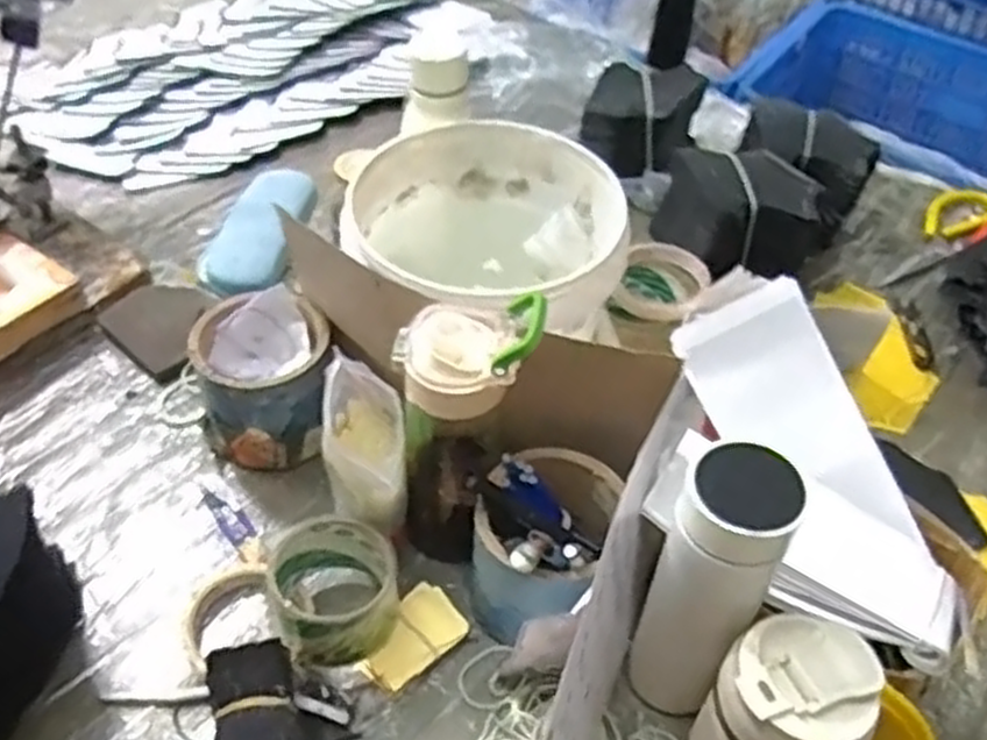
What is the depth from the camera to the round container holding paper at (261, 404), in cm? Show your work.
Edges: (273, 286), (273, 471)
Actual span parallel to the image plane ≈ 15.2 cm
Span in the image = 471 - 286 = 185 px
Focal length ≈ 920 px
Depth = focal length · actual span / span in the image = 920 · 15.2 / 185 = 75.6 cm
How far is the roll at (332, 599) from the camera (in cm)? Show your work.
Edges: (332, 514), (332, 666)
Actual span parallel to the image plane ≈ 10.8 cm
Span in the image = 666 - 514 = 152 px
Depth = focal length · actual span / span in the image = 920 · 10.8 / 152 = 65.4 cm
